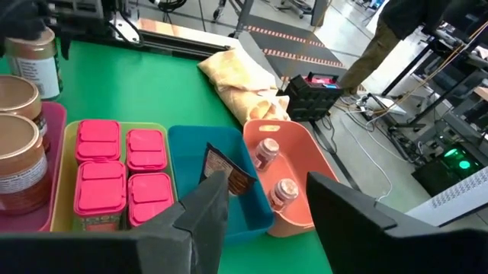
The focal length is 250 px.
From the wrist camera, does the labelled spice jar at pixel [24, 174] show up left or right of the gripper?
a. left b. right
a. left
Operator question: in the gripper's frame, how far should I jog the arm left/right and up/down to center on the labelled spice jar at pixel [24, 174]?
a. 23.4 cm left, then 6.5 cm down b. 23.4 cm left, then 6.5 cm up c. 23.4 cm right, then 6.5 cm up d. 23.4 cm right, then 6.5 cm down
a. 23.4 cm left, then 6.5 cm down
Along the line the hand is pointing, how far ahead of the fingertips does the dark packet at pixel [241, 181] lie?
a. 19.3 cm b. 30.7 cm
a. 19.3 cm
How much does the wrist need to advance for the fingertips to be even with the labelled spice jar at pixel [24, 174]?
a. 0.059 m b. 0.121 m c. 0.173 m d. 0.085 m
b. 0.121 m
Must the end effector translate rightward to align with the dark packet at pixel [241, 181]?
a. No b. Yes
a. No
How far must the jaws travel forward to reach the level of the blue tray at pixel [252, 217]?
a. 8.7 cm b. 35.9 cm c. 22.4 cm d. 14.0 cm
c. 22.4 cm
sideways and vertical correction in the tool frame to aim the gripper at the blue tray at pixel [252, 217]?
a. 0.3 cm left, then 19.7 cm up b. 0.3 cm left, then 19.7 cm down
b. 0.3 cm left, then 19.7 cm down
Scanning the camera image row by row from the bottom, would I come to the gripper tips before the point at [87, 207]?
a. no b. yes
a. no
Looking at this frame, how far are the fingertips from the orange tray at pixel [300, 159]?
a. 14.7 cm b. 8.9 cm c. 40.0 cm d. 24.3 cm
c. 40.0 cm
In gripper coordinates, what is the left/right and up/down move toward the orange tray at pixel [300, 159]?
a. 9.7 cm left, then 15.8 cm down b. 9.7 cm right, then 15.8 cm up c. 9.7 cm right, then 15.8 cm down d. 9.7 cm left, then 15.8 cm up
c. 9.7 cm right, then 15.8 cm down
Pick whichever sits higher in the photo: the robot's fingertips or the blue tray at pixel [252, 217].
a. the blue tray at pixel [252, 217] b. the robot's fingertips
b. the robot's fingertips
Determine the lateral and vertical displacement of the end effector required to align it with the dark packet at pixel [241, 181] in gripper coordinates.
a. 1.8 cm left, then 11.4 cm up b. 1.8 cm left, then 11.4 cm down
b. 1.8 cm left, then 11.4 cm down
